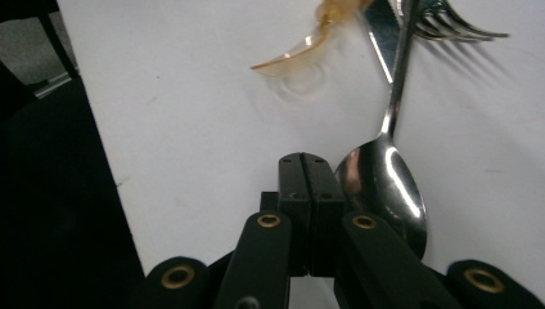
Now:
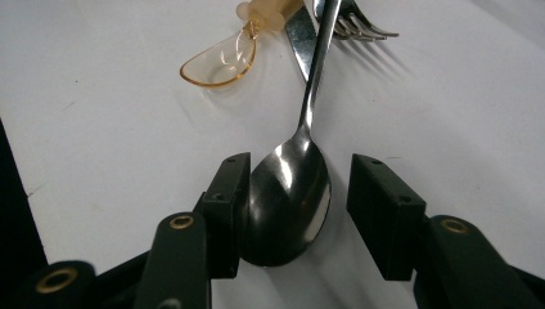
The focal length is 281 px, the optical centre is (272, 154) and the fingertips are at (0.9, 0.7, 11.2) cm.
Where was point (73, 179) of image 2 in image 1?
[157, 172]
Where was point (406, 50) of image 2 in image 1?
[507, 51]
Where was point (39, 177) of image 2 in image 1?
[126, 168]
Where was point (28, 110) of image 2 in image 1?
[116, 103]
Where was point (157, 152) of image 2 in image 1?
[236, 150]
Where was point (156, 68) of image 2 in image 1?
[233, 66]
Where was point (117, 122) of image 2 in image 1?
[197, 119]
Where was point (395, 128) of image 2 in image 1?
[494, 138]
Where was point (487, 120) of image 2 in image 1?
out of view
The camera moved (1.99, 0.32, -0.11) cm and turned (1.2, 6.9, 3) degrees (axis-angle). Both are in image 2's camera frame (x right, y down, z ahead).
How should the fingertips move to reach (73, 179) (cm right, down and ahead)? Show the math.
Same point in image 1: (157, 172)
Lens distortion: small
With the camera's turn undone = (157, 172) rotated by (-1.2, -6.9, -3) degrees = (116, 186)
Disparity in x = 116 - 73 = 43 px
Pixels from centre = 116 - 272 = -156 px
Depth = (focal length * move right - pixels from centre * move ahead) / disparity = (281 * 1.99 - (-156) * (-0.11)) / 43 = (559.19 - 17.16) / 43 = 542.03 / 43 = 12.6 cm
Right of the camera = (x - centre x) * depth / focal length = (73 - 272) * 12.6 / 281 = -8.9 cm
Down from the camera = (y - centre y) * depth / focal length = (179 - 154) * 12.6 / 281 = 1.1 cm
Offset = (right, down, depth) - fingertips = (-8.9, 1.1, 12.6) - (0.9, 0.7, 11.2) = (-9.8, 0.4, 1.4) cm
Would the fingertips close on that exact spot? no
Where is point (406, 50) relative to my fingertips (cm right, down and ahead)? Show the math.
Same point in image 1: (507, 51)
Lens distortion: small
With the camera's turn undone = (507, 51) rotated by (-1.2, -6.9, -3) degrees = (448, 56)
Disparity in x = 448 - 406 = 42 px
Pixels from centre = 448 - 272 = 176 px
Depth = (focal length * move right - pixels from centre * move ahead) / disparity = (281 * 1.99 - 176 * (-0.11)) / 42 = (559.19 - (-19.36)) / 42 = 578.55 / 42 = 13.8 cm
Right of the camera = (x - centre x) * depth / focal length = (406 - 272) * 13.8 / 281 = 6.6 cm
Down from the camera = (y - centre y) * depth / focal length = (50 - 154) * 13.8 / 281 = -5.1 cm
Offset = (right, down, depth) - fingertips = (6.6, -5.1, 13.8) - (0.9, 0.7, 11.2) = (5.7, -5.8, 2.6) cm
Would the fingertips close on that exact spot? no
